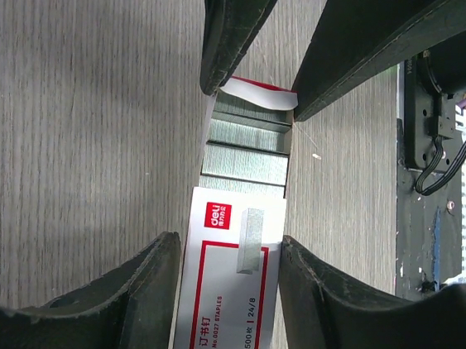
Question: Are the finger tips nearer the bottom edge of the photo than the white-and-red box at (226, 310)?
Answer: No.

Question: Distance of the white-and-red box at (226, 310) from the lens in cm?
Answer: Close to 12.3 cm.

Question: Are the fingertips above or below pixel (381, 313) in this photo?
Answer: The fingertips appear above pixel (381, 313) in the photo.

